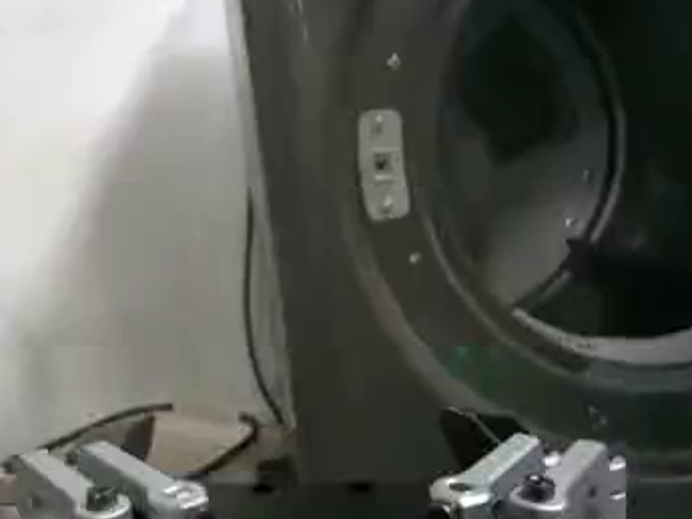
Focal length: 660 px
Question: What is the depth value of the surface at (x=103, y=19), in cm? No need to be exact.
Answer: 126 centimetres

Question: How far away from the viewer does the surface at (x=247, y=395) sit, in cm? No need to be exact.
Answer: 140 centimetres

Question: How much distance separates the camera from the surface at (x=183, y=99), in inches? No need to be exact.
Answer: 51 inches

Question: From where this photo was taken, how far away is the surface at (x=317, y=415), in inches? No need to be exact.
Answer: 22 inches

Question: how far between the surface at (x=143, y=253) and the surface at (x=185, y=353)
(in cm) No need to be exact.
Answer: 23 centimetres

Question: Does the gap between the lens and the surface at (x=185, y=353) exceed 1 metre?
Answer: yes

